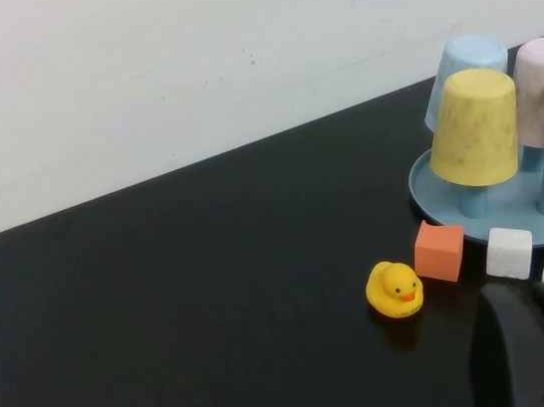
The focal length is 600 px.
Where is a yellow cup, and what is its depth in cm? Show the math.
Pixel: (473, 153)
Edges: (474, 69), (474, 186)
Size in pixels = 186 − 69 = 117 px
Actual size ≈ 11.0 cm
Depth = focal length × actual size / size in pixels = 600 × 11.0 / 117 = 56.4 cm
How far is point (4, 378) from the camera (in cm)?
49.9
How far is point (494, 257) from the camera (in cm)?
54.7
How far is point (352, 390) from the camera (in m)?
0.466
